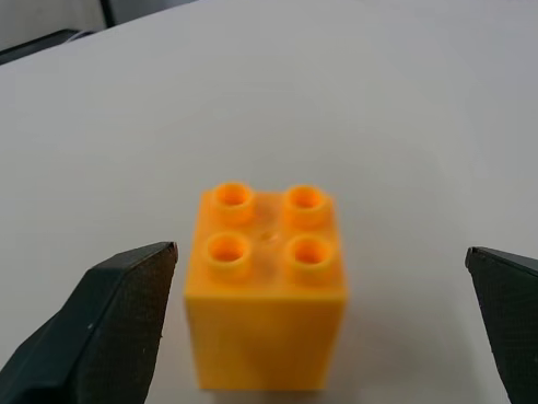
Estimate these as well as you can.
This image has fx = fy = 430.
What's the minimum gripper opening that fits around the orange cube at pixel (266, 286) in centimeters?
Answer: ~3.2 cm
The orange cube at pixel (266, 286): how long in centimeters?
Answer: ~4.9 cm
